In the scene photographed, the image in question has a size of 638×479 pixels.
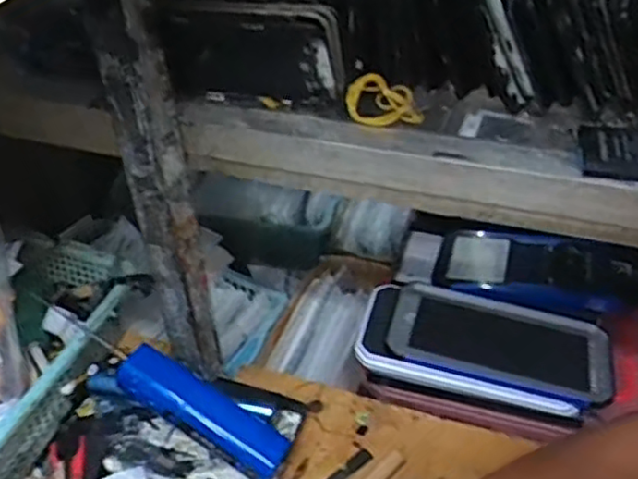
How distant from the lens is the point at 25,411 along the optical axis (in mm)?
454

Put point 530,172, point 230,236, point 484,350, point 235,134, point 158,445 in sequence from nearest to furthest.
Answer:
point 530,172 → point 235,134 → point 158,445 → point 484,350 → point 230,236

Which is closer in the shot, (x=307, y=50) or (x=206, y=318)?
(x=307, y=50)

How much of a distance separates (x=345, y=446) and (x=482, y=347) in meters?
0.146

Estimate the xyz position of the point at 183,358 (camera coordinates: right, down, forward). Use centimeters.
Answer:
(-11.1, 9.7, 54.2)

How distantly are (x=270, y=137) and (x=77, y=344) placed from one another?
0.224 meters

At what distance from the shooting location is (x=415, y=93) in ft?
1.433

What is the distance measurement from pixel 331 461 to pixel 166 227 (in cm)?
20.8

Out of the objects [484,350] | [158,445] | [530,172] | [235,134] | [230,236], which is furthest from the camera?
[230,236]

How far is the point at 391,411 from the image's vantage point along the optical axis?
1.725 ft

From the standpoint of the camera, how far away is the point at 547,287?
1.957 feet

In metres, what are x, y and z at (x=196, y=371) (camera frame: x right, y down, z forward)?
(-0.100, 0.106, 0.538)

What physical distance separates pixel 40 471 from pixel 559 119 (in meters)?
0.427

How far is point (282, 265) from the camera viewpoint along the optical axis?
0.838m

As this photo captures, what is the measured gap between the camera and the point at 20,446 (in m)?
0.477

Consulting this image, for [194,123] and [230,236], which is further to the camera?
[230,236]

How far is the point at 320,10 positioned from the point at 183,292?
0.218 meters

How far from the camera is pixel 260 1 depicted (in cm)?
39.6

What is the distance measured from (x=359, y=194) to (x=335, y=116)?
0.168 ft

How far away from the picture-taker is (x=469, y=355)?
22.05 inches

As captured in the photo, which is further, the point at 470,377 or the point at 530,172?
the point at 470,377

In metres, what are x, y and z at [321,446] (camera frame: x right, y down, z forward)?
(0.002, 0.154, 0.503)

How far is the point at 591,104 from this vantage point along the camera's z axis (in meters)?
0.403
